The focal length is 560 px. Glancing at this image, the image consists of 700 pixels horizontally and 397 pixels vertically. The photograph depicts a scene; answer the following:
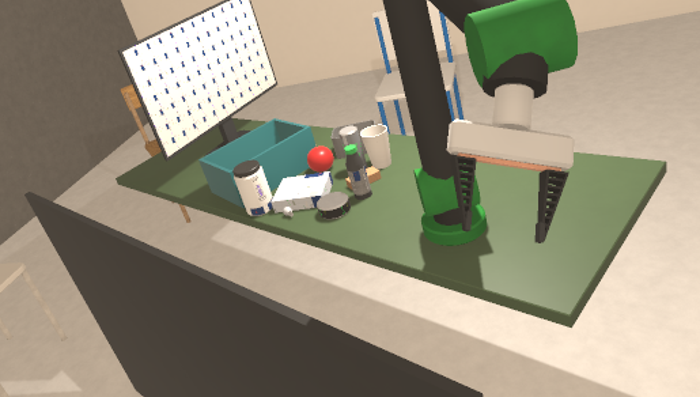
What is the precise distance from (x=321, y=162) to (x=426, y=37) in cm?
64.8

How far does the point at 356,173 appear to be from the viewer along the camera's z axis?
1.457 meters

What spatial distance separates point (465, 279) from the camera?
3.740 feet

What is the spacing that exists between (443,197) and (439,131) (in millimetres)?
141

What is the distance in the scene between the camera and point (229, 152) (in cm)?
175.9

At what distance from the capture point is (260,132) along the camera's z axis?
1817mm

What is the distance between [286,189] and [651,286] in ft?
4.717

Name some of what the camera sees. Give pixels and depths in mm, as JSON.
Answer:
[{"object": "jar", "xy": [253, 188], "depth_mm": 1511}, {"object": "cup", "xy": [377, 146], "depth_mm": 1574}, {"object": "monitor", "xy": [200, 74], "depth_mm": 1870}, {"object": "can", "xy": [333, 205], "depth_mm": 1435}]

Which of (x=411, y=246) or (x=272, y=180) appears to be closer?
(x=411, y=246)

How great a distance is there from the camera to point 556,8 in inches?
28.44

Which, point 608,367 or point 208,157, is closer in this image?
point 208,157

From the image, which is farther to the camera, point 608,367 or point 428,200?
point 608,367

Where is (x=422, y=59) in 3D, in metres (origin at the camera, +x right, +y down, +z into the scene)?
(0.138, -0.270, 1.091)

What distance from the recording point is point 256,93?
2.106 meters

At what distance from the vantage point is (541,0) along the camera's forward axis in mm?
734

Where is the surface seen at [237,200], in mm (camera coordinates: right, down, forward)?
(-330, 5, 1627)

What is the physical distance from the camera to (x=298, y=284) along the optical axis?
2.675 meters

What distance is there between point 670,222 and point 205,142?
1.913m
